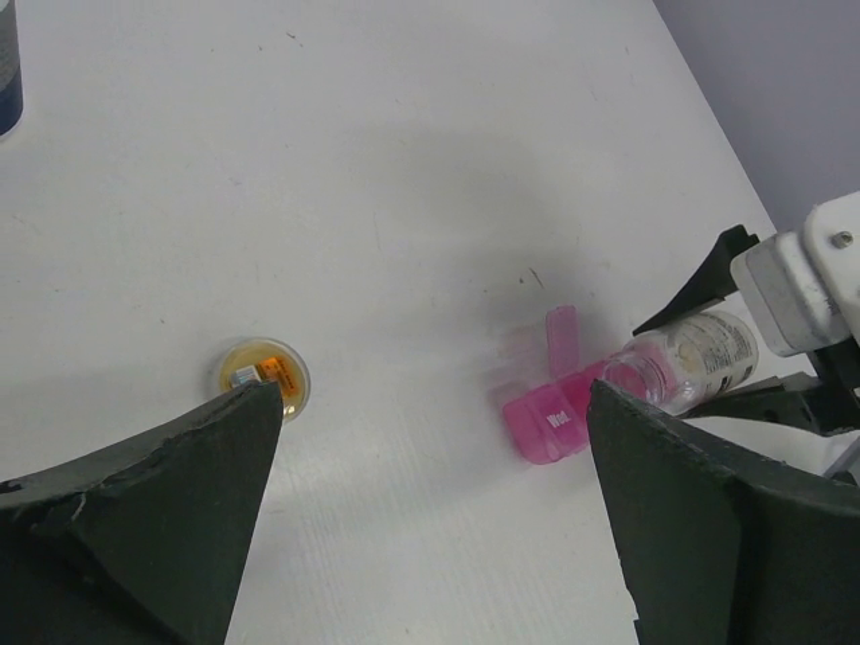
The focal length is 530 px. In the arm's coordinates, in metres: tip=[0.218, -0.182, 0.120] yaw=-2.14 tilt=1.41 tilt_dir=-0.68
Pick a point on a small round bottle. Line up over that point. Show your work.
Small round bottle: at (676, 366)
Where the gripper would land: (299, 465)
Gap right in the picture ≈ 0.190 m
Gap up in the picture ≈ 0.070 m
Picture right, in the arm's axes = (cos(yaw), sin(yaw)) = (cos(-2.14), sin(-2.14)) = (-0.539, -0.842)
Picture up, in the arm's axes = (-sin(yaw), cos(yaw)) = (0.842, -0.539)
Move = gap right × picture right + gap up × picture up = 0.190 × (-0.539, -0.842) + 0.070 × (0.842, -0.539) = (-0.043, -0.198) m
New position = tip + move = (0.218, -0.182) + (-0.043, -0.198) = (0.175, -0.380) m
Distance to move = √((-0.043)² + (-0.198)²) = 0.203 m
Lined up before moving (within 0.02 m)? 0.203 ≥ 0.02, so no
